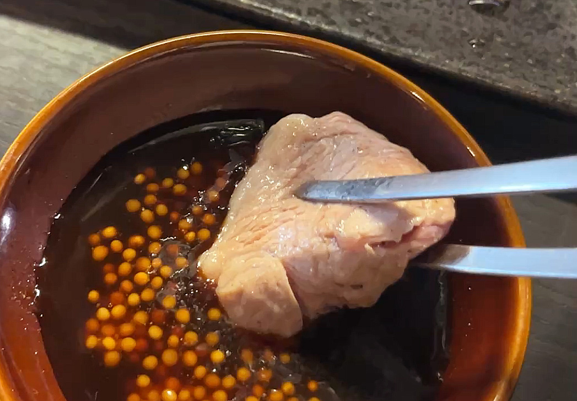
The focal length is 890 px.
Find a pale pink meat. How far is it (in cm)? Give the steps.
Pixel: (317, 236)
Opposite edges: (221, 302), (408, 152)
Size in the image = sqrt((408 - 221)**2 + (302 - 152)**2) = 240 px
Physical size ~ 4.2 cm
Depth = focal length * physical size / size in the image = 890 * 4.2 / 240 = 15.6 cm
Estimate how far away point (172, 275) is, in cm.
16.1
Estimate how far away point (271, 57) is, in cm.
16.4
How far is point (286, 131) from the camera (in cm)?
16.5
